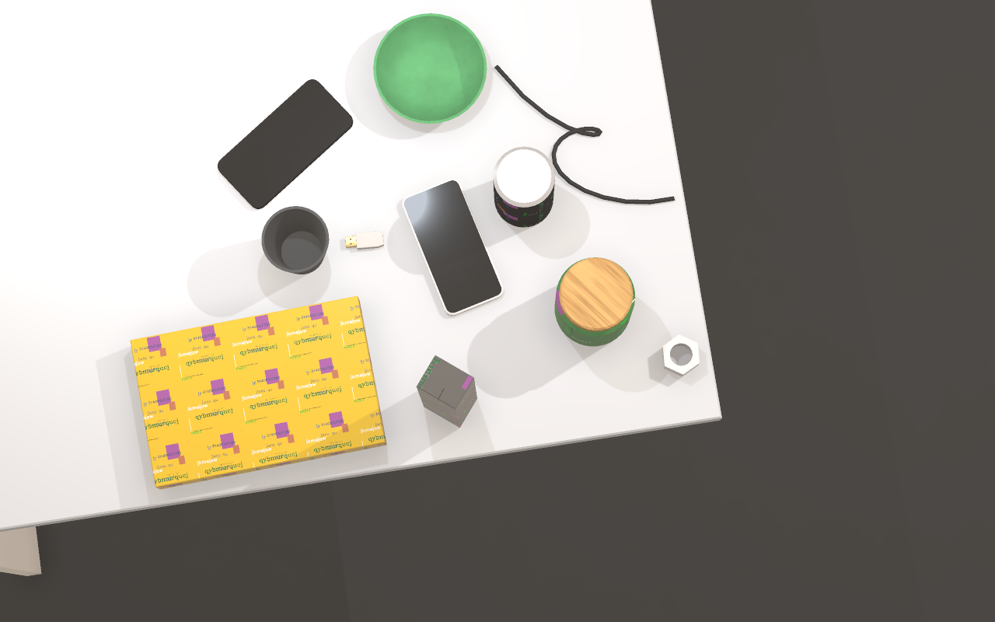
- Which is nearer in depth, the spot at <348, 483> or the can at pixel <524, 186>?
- The can at pixel <524, 186>
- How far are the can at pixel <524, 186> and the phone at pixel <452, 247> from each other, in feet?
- 0.5 feet
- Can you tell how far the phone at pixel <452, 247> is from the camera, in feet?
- 8.2 feet
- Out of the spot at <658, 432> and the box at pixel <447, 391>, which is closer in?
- The box at pixel <447, 391>
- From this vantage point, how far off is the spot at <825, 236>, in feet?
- 10.4 feet
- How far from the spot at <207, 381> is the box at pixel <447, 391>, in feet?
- 1.0 feet
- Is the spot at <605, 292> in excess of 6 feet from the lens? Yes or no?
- Yes
